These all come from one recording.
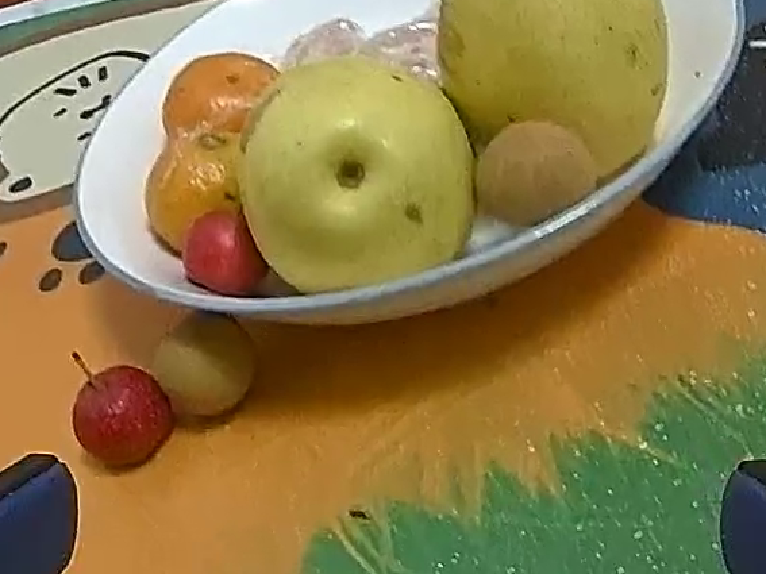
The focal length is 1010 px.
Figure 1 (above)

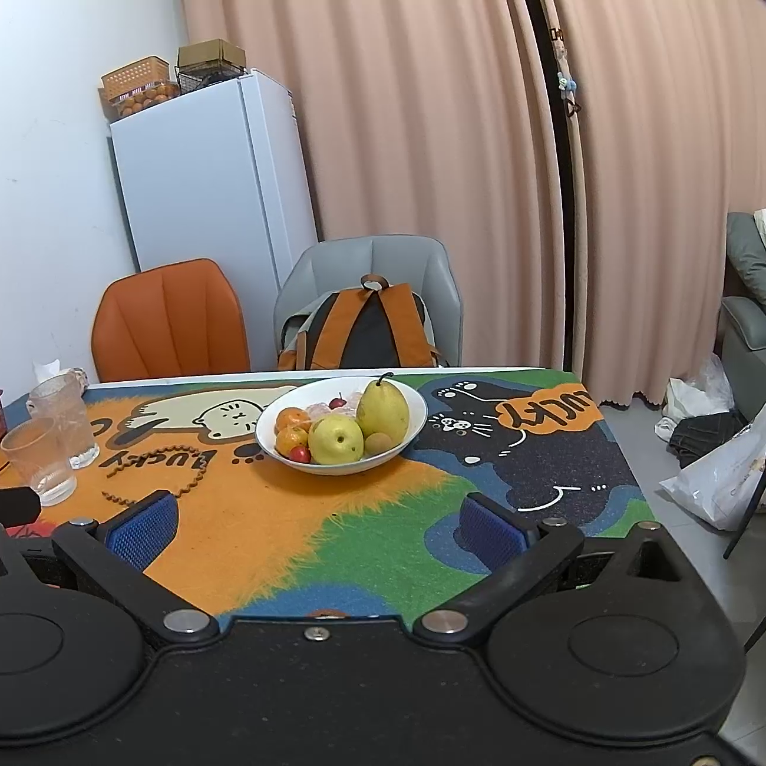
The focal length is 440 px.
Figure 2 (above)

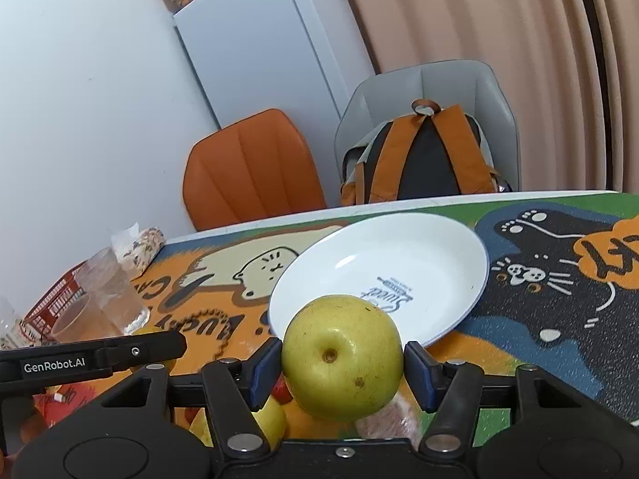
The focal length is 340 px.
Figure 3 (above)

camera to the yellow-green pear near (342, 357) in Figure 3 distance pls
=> 119mm
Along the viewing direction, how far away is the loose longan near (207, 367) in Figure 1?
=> 250mm
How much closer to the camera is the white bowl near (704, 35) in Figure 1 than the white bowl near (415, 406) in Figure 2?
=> 257mm
